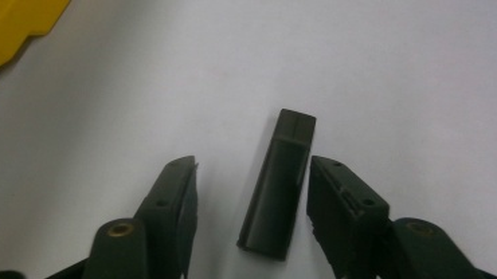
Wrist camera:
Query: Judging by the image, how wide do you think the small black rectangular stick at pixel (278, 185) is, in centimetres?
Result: 1.7 centimetres.
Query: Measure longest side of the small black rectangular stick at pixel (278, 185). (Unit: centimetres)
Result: 6.1 centimetres.
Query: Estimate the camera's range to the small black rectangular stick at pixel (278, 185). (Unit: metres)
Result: 0.115 metres.
